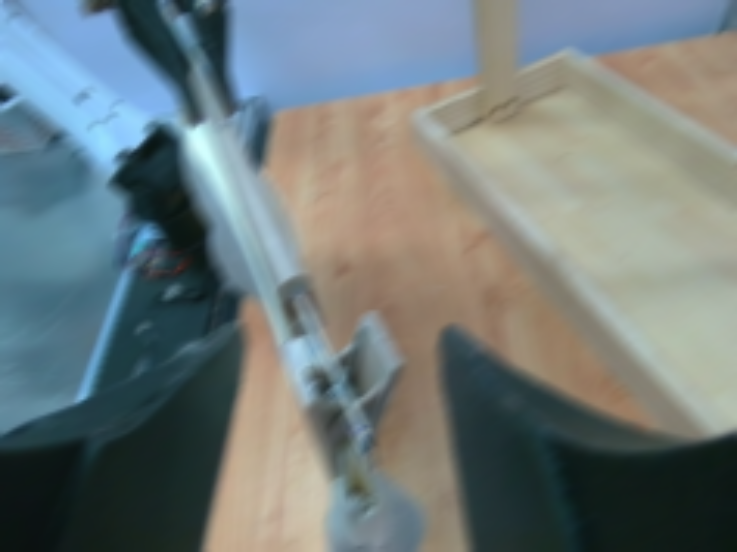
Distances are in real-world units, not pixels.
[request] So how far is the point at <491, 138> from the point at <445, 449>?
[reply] 406 mm
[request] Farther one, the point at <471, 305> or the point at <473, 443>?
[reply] the point at <471, 305>
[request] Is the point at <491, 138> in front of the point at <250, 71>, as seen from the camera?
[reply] yes
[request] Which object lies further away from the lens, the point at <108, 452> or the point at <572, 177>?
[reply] the point at <572, 177>
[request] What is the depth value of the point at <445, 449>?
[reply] 417 mm
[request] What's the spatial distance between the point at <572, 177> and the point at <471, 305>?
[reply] 210 mm
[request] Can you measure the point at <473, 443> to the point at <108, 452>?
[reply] 71 mm
